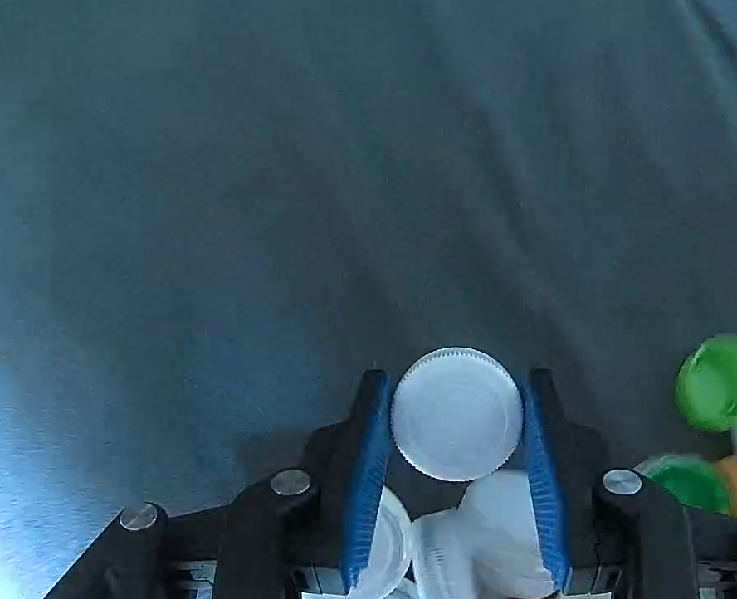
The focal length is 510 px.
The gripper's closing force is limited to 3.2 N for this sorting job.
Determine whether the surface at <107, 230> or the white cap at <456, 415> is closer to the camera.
white cap at <456, 415>
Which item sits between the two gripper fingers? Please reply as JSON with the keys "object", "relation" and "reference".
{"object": "white cap", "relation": "between", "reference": "gripper fingers"}
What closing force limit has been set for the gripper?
The closing force limit is 3.2 N.
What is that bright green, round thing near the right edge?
A green plastic cap
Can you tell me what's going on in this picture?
A black gripper with blue pads is positioned around a round white cap over a dark cloth-like surface, with more white, green and orange items nearby.
